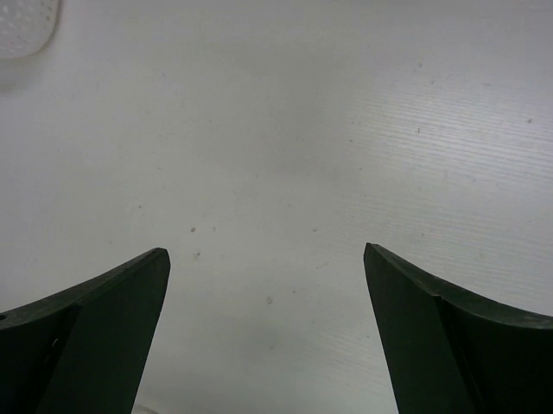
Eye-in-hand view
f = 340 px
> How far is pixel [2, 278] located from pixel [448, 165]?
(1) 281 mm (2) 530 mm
2
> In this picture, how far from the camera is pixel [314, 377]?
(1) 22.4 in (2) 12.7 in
2
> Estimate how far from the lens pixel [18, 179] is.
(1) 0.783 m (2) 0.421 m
2
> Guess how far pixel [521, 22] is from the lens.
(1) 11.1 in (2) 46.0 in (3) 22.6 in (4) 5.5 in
1
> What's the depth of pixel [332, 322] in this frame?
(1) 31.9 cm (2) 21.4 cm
1
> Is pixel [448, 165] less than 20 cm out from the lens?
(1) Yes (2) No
2
